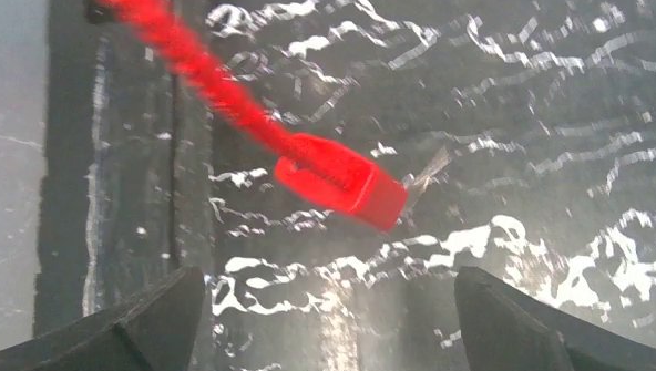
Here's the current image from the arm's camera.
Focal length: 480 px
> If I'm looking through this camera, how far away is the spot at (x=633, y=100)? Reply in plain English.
About 300 millimeters from the camera.
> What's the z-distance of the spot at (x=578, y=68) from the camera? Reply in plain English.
Somewhere near 313 millimeters.
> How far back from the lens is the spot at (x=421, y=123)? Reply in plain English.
Roughly 332 millimeters from the viewpoint.
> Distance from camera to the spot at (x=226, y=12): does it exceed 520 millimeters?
No
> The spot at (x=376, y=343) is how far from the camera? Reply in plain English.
The spot at (x=376, y=343) sits about 304 millimeters away.
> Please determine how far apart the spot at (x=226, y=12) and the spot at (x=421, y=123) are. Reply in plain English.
About 187 millimeters.
